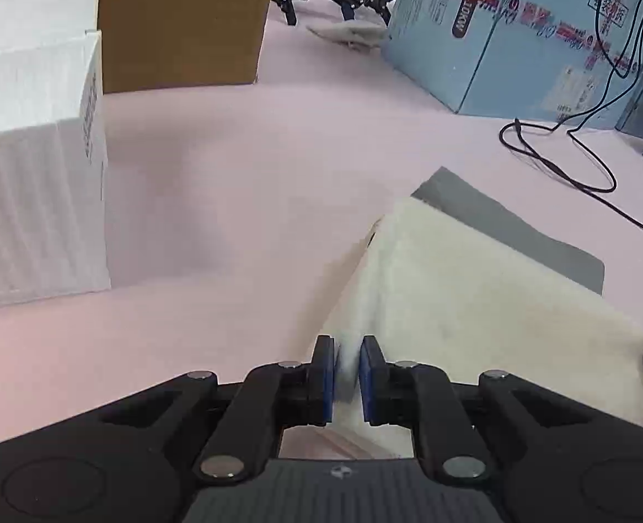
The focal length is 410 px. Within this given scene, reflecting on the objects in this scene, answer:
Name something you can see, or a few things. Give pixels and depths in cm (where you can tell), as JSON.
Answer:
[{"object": "pale pink table", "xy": [242, 152], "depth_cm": 28.8}, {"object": "folded grey cloth", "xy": [516, 230], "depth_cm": 29.0}, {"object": "white cloth", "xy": [479, 302], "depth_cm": 18.8}, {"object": "black cable", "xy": [576, 184]}, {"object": "big light blue carton", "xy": [516, 25], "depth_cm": 36.3}]

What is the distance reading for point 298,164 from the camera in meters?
0.29

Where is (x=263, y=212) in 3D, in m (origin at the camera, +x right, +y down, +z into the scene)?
(-0.035, -0.030, 0.249)

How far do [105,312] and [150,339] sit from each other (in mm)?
28

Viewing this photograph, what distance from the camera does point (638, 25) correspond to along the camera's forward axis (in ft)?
1.42

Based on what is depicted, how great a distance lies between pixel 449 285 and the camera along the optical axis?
19.2cm

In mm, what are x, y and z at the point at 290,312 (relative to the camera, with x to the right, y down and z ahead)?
(-15, 25, 202)

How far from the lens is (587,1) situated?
0.37m

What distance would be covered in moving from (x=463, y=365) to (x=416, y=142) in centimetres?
24.4

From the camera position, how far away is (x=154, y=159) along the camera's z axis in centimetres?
26.3

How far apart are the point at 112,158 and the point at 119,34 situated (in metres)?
0.12

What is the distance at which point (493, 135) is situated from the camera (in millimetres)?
422

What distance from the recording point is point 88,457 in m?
0.06

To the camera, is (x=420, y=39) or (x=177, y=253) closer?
(x=177, y=253)

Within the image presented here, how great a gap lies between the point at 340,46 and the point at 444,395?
0.55 meters

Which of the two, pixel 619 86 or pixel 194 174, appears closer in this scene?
pixel 194 174

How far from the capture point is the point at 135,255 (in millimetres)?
205

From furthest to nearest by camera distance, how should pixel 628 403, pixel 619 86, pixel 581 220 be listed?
1. pixel 619 86
2. pixel 581 220
3. pixel 628 403
